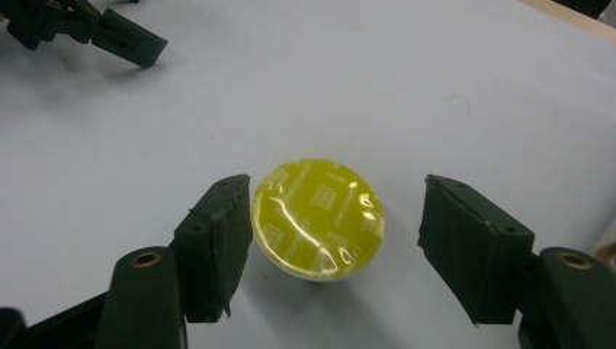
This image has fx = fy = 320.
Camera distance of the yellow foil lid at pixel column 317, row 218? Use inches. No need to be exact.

The depth is 5 in.

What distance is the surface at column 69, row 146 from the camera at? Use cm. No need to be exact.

It's 18 cm away.

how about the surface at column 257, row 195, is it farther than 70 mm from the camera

yes

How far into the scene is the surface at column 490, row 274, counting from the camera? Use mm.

70 mm or so.

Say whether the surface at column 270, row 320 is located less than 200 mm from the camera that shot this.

yes

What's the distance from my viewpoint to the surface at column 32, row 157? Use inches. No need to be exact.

Approximately 7 in.

